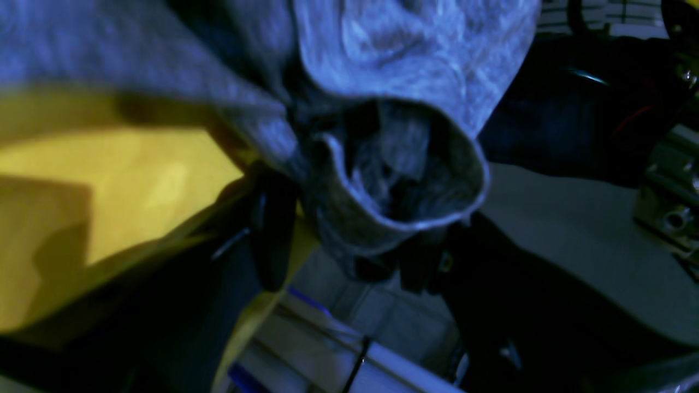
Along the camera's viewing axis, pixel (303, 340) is 212 mm out.
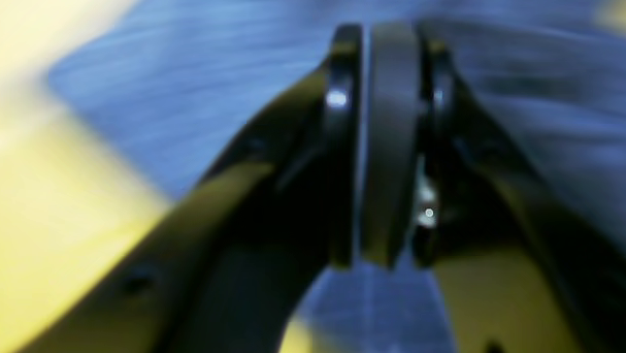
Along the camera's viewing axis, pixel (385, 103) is 95 mm out.
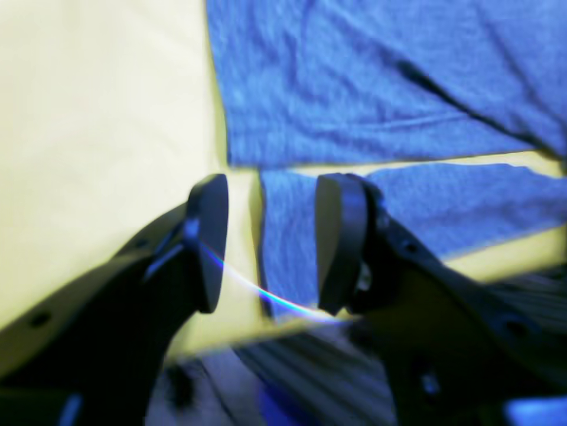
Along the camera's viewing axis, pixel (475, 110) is 275 mm out.
